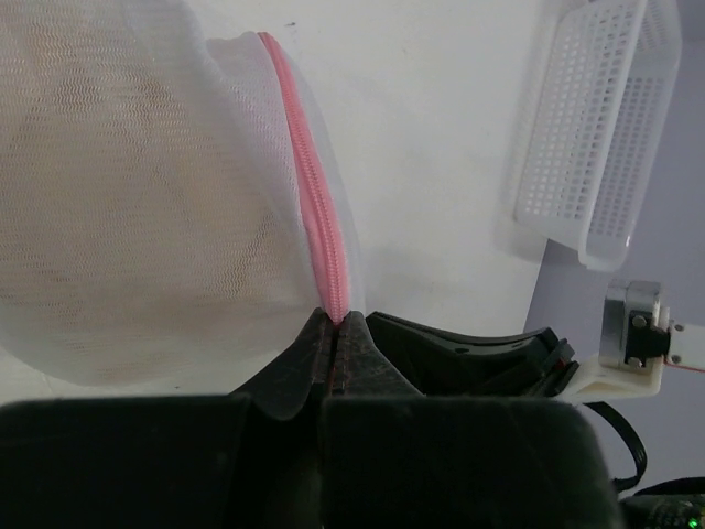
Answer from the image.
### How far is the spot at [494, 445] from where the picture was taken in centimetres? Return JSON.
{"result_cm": 3.2}

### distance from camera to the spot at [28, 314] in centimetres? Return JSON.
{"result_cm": 20.5}

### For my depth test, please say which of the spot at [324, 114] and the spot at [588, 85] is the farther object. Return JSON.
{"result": "spot at [588, 85]"}

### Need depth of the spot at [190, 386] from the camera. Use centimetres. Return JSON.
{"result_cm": 28.2}

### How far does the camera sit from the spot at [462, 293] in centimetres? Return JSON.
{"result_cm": 52.6}

